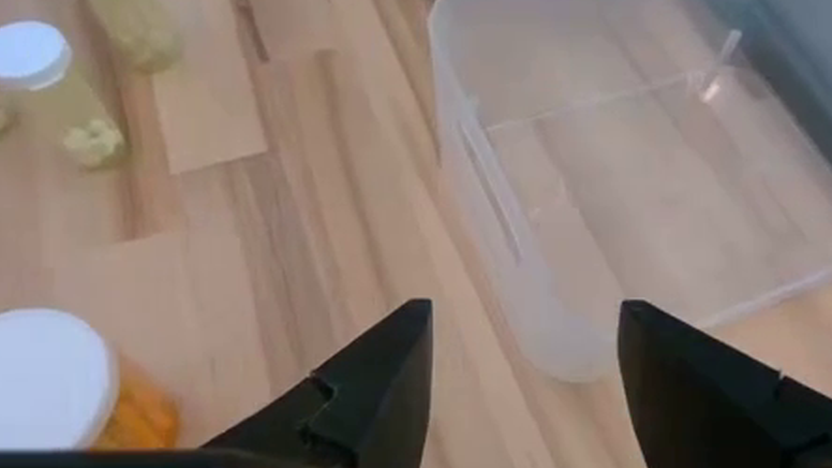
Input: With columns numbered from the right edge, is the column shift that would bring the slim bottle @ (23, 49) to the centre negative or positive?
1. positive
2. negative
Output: 2. negative
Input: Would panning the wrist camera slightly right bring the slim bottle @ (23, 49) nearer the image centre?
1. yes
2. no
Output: 2. no
